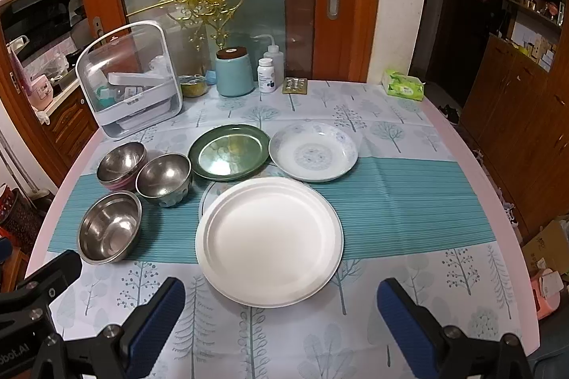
Quick one: is the big white plate seen at [269, 242] under 0.3 m wide? Format: JSON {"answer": true}
From this vantage point, how far off is the big white plate seen at [269, 242]? Give it in m. Format: JSON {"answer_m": 0.378}
How much is the width of the white floral plate seen at [314, 152]? Give it in m. Format: JSON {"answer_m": 0.178}
What depth would a depth sensor at the camera report for the white container seen at [264, 69]? Give it in m. Format: JSON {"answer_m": 0.599}
How long would a straight line from the green plate seen at [229, 152] to the big white plate seen at [269, 242] be? Give it in m. Format: JSON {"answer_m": 0.226}
